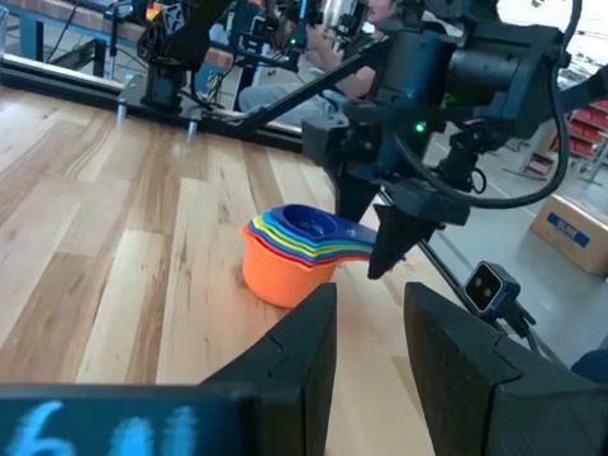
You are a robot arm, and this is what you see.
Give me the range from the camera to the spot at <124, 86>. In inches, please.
28.9 in
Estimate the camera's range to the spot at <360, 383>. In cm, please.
30.8 cm
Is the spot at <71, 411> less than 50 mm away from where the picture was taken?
yes
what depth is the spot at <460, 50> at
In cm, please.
29.0 cm
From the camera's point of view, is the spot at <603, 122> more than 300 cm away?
yes
